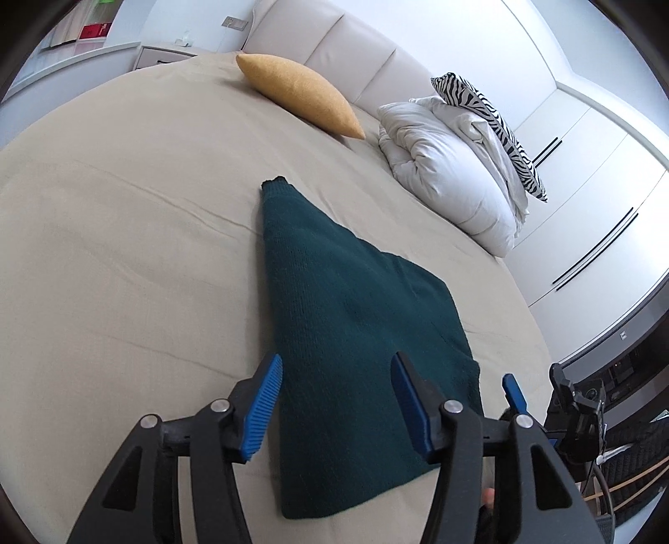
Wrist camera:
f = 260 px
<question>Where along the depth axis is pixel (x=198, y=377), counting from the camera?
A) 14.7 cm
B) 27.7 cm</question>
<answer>A</answer>
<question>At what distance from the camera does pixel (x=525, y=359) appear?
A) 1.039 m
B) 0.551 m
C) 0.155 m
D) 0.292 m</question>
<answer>B</answer>
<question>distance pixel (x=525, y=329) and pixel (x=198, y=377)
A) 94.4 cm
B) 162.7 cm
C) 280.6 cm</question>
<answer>A</answer>
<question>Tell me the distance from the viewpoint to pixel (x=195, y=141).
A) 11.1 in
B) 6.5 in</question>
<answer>A</answer>
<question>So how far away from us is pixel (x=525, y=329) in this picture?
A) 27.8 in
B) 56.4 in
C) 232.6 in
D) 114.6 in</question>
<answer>A</answer>
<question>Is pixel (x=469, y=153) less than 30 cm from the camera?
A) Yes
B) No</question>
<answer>B</answer>
